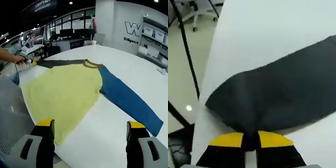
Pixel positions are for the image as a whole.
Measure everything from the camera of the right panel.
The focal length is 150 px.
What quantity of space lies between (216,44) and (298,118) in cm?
18.2

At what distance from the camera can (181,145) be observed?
75.7cm

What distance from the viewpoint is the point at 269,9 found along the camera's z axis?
328mm

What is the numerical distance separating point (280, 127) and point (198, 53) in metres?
1.472

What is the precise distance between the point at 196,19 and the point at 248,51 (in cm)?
192.2

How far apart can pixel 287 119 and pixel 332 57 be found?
13.9cm

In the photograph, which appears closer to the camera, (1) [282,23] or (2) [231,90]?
(2) [231,90]

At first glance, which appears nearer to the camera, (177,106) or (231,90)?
(231,90)

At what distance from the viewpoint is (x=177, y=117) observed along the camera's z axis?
1.929ft

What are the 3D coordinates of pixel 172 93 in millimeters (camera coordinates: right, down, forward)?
(-695, 98, 1139)

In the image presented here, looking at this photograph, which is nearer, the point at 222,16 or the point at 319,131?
the point at 319,131

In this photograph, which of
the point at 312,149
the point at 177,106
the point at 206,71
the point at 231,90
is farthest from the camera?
the point at 177,106

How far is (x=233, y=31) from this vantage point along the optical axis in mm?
268

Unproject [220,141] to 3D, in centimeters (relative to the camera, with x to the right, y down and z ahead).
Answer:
(-2.2, 4.1, 9.5)

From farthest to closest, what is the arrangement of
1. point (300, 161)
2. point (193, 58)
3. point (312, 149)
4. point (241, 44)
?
point (193, 58) > point (241, 44) > point (312, 149) > point (300, 161)

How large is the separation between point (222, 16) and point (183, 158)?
80.0 centimetres

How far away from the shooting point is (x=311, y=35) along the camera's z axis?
9.91 inches

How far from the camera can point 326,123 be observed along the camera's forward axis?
14.6cm

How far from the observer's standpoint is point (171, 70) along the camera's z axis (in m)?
1.304

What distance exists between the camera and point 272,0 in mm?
375

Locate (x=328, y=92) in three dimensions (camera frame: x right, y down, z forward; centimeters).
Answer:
(9.9, 1.3, 17.0)

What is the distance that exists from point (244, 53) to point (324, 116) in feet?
0.491

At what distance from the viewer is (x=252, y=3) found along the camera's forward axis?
36.4 centimetres
